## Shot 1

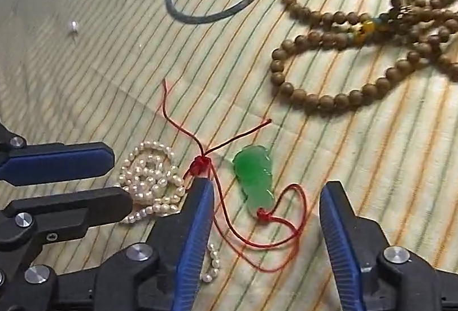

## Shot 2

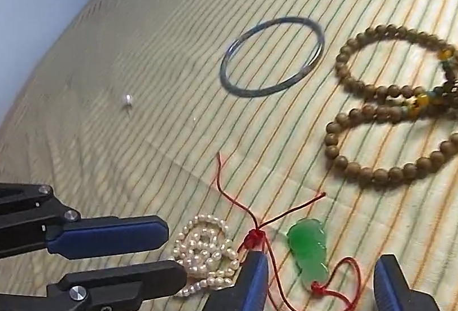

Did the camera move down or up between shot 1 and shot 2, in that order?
up
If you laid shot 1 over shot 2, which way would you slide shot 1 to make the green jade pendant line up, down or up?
down
